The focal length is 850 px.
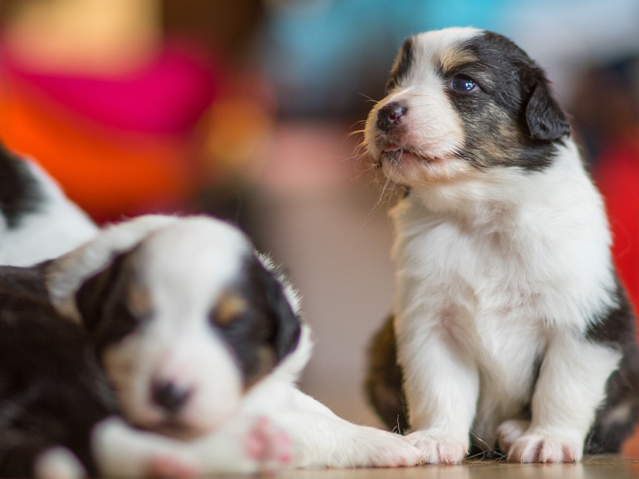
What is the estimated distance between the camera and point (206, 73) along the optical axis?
6823 mm

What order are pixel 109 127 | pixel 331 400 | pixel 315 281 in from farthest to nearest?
pixel 315 281, pixel 109 127, pixel 331 400

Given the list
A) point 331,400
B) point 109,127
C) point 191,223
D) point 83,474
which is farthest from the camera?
point 109,127

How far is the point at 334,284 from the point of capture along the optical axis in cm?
738

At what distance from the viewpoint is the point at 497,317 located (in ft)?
8.03

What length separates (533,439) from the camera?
2.33 m

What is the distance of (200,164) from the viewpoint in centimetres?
705

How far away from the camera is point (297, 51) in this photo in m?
7.42

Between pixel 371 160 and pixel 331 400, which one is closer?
pixel 371 160

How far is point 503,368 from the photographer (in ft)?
8.04

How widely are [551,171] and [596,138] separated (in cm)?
406

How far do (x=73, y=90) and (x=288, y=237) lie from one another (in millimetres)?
2205

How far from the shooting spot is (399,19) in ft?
21.7

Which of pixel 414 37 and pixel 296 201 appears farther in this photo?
pixel 296 201

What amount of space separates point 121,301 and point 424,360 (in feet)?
3.59

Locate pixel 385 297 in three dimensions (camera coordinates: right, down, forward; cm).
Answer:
(54, 47, 696)

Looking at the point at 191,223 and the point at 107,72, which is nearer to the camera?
the point at 191,223

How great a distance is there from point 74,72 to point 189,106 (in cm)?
93

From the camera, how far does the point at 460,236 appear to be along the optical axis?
2563 millimetres

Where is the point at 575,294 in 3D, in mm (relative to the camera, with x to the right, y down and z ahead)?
(720, 154, 2391)

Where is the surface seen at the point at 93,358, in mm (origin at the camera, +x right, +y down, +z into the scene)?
(-432, 229, 1627)

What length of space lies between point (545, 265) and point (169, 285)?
48.3 inches

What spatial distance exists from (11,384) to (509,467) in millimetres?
1234
